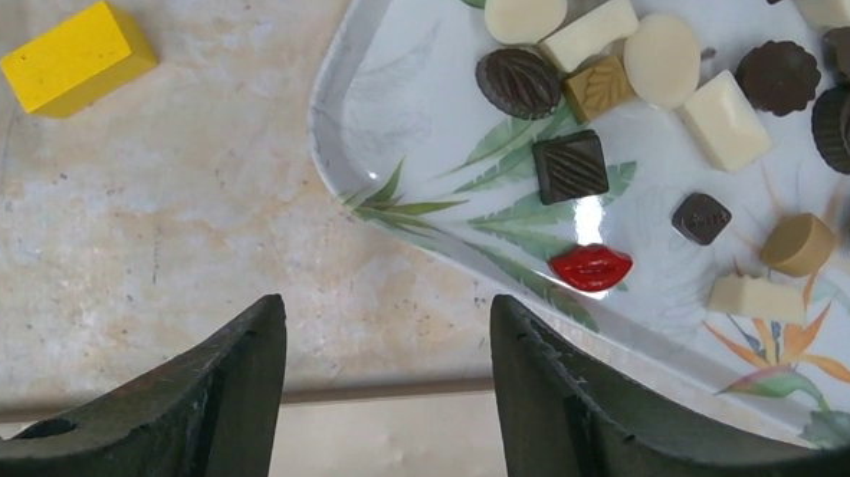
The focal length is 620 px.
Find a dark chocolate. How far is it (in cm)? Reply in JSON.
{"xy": [571, 170], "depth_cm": 24.6}
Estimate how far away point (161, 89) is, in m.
0.27
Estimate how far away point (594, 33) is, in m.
0.24
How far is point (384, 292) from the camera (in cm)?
27.2
